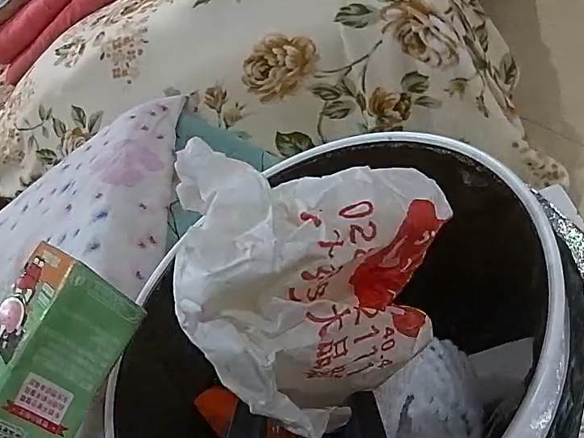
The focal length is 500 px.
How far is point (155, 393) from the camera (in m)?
0.236
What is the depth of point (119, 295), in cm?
15.5
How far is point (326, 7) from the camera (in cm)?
72.3
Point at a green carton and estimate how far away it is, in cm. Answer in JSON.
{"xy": [27, 386], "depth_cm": 13.7}
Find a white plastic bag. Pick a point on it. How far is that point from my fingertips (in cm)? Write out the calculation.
Where the fingertips would meet: pixel (304, 413), depth: about 12.9 cm
White plastic bag: pixel (287, 280), depth: about 9.9 cm
Ahead = object depth - fingertip depth = 9.9 - 12.9 = -3.0 cm
Right of the fingertips: about -0.4 cm
Down from the fingertips: about -3.6 cm
Distance = sqrt(ahead^2 + right^2 + down^2) = sqrt((-3.0)^2 + (-0.4)^2 + (-3.6)^2) = 4.7 cm
